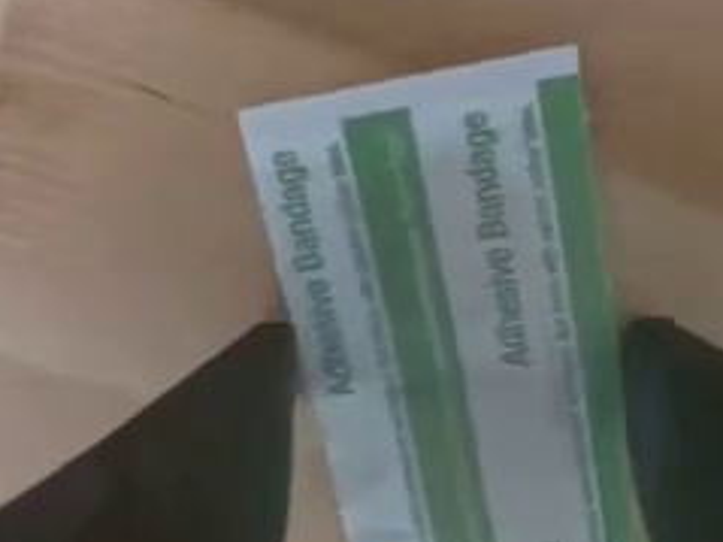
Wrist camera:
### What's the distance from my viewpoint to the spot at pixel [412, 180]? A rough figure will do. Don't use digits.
one hundred two millimetres

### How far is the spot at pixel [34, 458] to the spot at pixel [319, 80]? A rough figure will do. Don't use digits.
fifty-five millimetres

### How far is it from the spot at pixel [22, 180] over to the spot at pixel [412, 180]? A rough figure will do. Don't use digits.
forty-one millimetres

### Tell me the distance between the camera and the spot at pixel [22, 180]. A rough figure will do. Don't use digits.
one hundred three millimetres

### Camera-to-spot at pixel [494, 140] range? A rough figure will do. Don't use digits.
one hundred one millimetres

